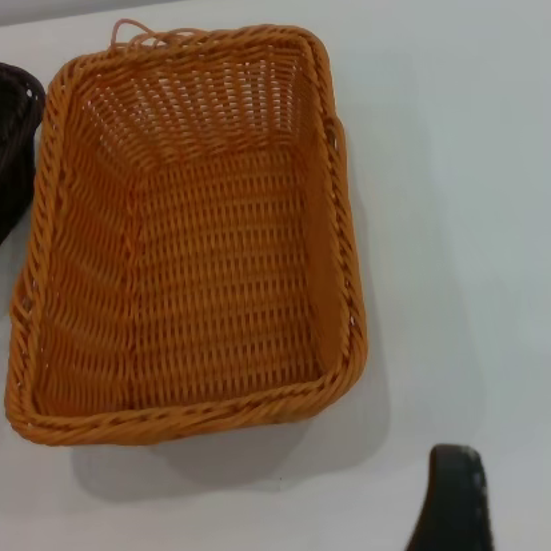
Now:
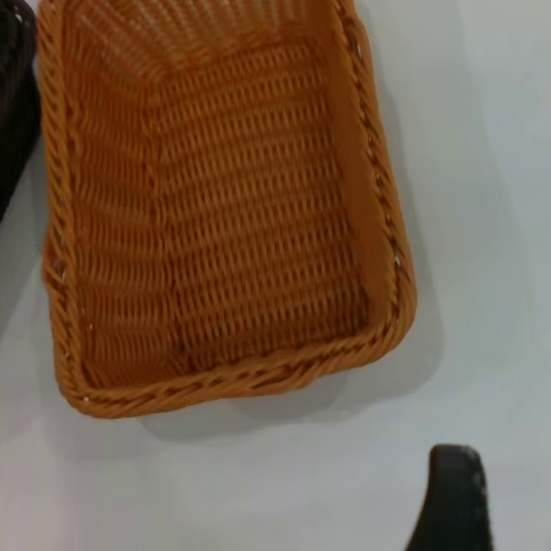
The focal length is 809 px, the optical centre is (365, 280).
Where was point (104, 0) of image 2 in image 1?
[110, 90]
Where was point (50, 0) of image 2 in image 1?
[61, 82]
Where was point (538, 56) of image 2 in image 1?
[496, 179]
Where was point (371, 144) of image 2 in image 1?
[338, 220]
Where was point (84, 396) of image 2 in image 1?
[28, 422]
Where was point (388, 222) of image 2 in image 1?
[347, 285]
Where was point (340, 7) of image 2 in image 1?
[323, 110]
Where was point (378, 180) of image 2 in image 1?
[341, 250]
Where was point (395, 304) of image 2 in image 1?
[346, 357]
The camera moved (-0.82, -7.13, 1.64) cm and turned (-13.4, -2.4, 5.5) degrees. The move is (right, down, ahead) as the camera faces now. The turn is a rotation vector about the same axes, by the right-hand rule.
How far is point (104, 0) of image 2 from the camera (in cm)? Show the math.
In image 1: (110, 90)
Lens distortion: small
With the camera's turn undone = (110, 90) rotated by (13.4, 2.4, -5.5) degrees = (100, -94)
Disparity in y = -94 - 0 = -94 px
Pixels from centre = -94 - 280 = -374 px
Depth = (focal length · move down - pixels from centre · move ahead) / disparity = (809 · (-7.13) - (-374) · 1.64) / (-94) = (-5768.17 - (-613.36)) / (-94) = -5154.81 / (-94) = 54.8 cm
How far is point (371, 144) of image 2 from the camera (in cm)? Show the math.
In image 1: (338, 220)
Lens distortion: small
With the camera's turn undone = (338, 220) rotated by (13.4, 2.4, -5.5) degrees = (356, 25)
Disparity in y = 25 - 144 = -119 px
Pixels from centre = 25 - 280 = -255 px
Depth = (focal length · move down - pixels from centre · move ahead) / disparity = (809 · (-7.13) - (-255) · 1.64) / (-119) = (-5768.17 - (-418.2)) / (-119) = -5349.97 / (-119) = 45.0 cm
